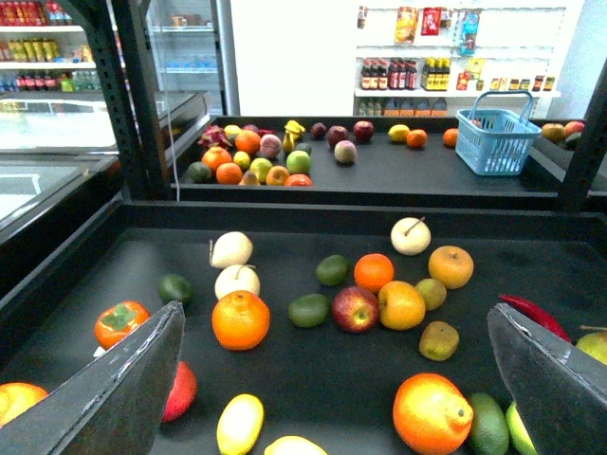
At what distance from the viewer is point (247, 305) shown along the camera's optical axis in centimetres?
63.1

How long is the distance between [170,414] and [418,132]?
1.547 m

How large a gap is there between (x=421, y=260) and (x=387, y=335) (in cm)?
27.5

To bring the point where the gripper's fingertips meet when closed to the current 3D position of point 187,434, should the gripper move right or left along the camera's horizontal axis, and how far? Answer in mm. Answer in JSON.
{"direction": "left", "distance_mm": 171}

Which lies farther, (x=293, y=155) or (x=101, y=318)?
(x=293, y=155)

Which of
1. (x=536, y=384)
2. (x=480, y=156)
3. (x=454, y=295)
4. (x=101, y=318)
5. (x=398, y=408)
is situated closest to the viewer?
(x=536, y=384)

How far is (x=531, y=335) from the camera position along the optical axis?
0.285 ft

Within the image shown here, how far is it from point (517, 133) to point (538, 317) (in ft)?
2.880

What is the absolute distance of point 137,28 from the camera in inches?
32.55

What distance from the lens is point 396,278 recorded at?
833mm

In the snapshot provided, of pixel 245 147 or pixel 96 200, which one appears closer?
pixel 96 200

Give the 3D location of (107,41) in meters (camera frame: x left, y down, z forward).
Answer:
(0.421, -0.410, 0.803)

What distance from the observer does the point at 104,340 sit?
0.605 meters

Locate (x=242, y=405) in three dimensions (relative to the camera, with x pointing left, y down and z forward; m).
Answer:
(0.083, 0.234, 0.508)

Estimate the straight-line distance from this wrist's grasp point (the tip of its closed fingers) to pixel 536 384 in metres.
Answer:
0.048

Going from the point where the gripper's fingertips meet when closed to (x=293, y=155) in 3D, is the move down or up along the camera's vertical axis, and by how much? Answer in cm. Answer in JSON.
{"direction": "up", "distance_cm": 30.3}

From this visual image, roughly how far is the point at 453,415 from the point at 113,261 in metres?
0.777

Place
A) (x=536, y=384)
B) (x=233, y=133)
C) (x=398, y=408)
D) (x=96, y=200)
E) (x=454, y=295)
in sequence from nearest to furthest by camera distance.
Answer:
(x=536, y=384) < (x=398, y=408) < (x=454, y=295) < (x=96, y=200) < (x=233, y=133)

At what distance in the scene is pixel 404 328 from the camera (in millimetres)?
678

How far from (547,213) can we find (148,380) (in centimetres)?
109.9

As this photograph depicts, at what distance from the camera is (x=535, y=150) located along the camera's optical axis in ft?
4.739

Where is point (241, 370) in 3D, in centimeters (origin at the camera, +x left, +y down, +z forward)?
(10.3, 22.7, 61.9)

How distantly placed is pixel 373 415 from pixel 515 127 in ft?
4.499

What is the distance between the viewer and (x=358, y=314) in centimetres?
66.4

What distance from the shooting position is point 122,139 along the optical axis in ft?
3.003

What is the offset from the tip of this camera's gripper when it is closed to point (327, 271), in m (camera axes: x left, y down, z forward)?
(-0.042, 0.060, 0.686)

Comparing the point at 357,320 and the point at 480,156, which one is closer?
the point at 357,320
